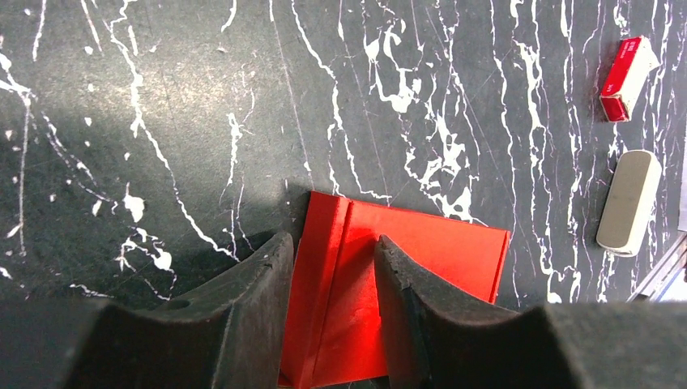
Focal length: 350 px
From the pale grey block at pixel <629, 203>, how far is the paper box at pixel <429, 251>?
A: 18.1 cm B: 29.5 cm
Answer: B: 29.5 cm
How far does the pale grey block at pixel <629, 203> lie from the point of view of this shot?
A: 34.0 cm B: 19.3 cm
Answer: A: 34.0 cm
What would the pale grey block at pixel <629, 203> measure tip to tip?
A: 10.7 cm B: 25.0 cm C: 16.3 cm
Answer: A: 10.7 cm
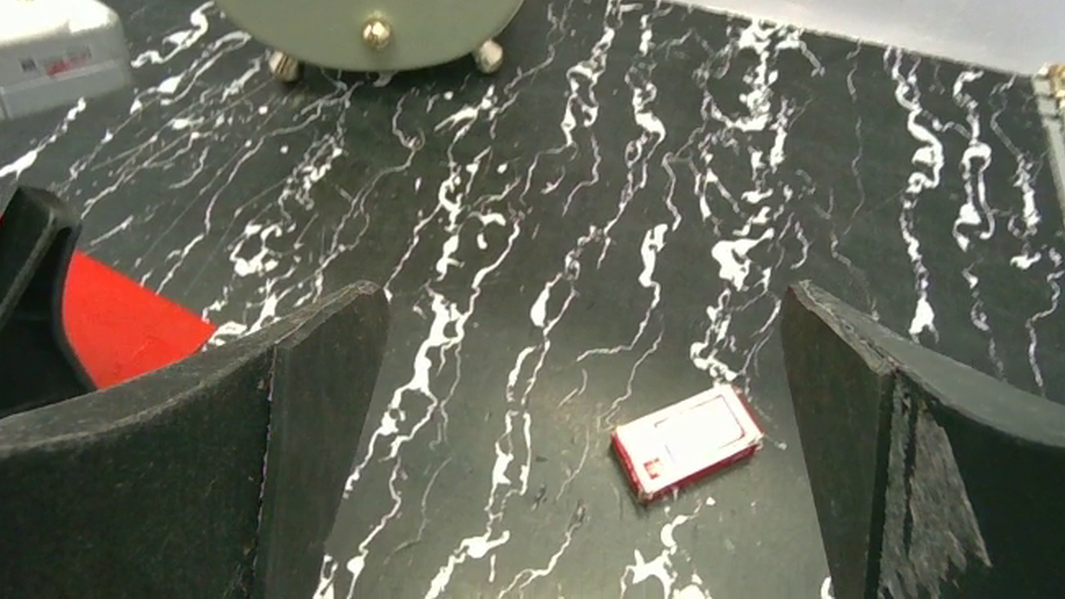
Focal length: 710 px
How far does the tiny red-and-white packet at pixel <684, 439> lie from the point of view of this shot?
A: 26.1 cm B: 36.7 cm
Answer: B: 36.7 cm
What would the tiny red-and-white packet at pixel <684, 439> measure tip to tip?
A: 7.5 cm B: 20.5 cm C: 12.4 cm D: 34.1 cm
Answer: A: 7.5 cm
